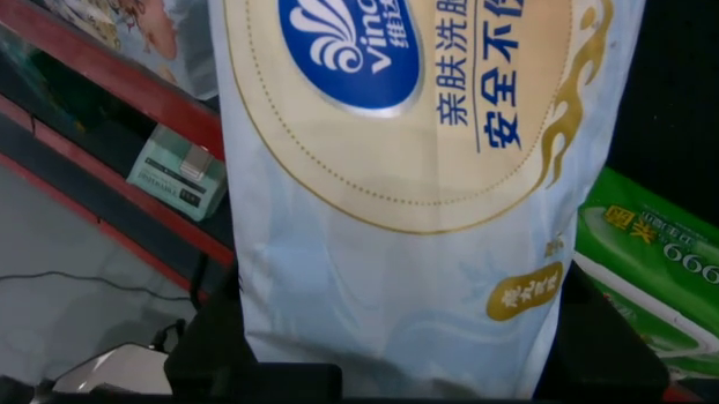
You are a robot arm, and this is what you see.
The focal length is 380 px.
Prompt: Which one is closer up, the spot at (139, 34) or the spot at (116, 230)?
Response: spot at (139, 34)

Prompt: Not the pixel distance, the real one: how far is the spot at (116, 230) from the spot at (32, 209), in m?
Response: 0.28

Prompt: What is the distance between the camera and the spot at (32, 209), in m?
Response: 1.29

